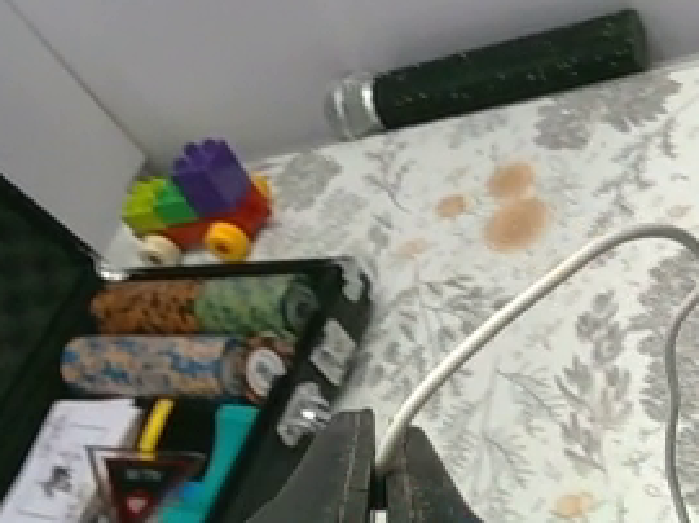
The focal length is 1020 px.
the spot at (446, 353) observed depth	537 millimeters
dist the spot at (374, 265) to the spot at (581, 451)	207 millimeters
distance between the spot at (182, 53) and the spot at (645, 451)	490 millimeters
